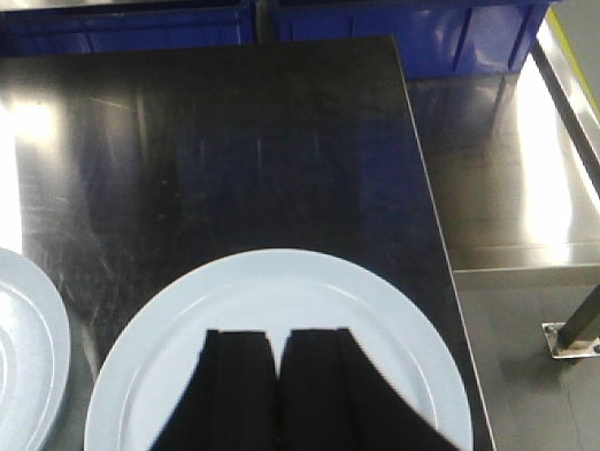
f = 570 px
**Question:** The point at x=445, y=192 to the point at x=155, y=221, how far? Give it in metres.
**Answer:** 0.649 m

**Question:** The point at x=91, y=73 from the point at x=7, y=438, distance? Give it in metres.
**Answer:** 0.292 m

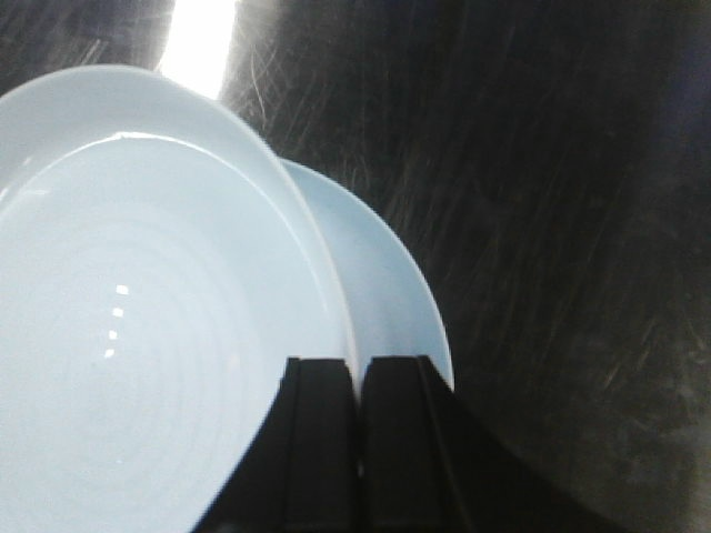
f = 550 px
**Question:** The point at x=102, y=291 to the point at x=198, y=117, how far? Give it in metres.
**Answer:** 0.059 m

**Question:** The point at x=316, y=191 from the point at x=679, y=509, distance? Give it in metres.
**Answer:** 0.178 m

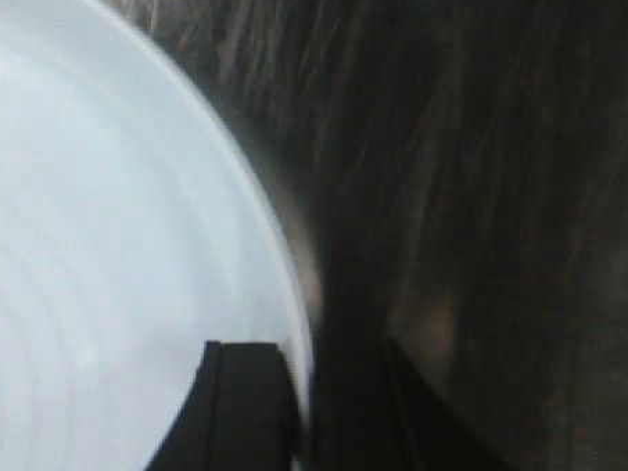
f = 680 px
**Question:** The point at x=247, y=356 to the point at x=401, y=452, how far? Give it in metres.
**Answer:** 0.032 m

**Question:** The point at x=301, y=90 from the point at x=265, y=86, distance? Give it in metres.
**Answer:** 0.007 m

